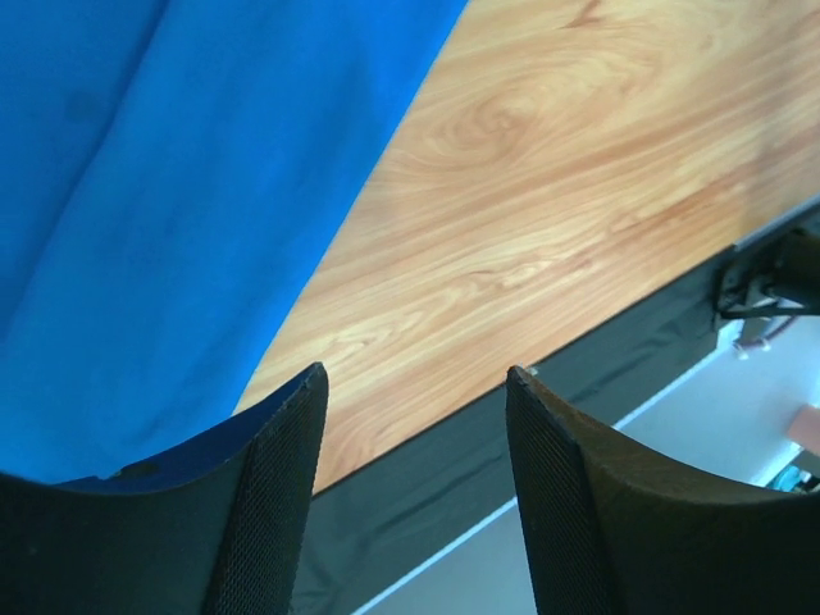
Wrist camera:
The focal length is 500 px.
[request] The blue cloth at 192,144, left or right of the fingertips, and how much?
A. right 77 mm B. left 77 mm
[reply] B.
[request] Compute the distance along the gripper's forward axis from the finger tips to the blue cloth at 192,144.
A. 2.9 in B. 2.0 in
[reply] A.
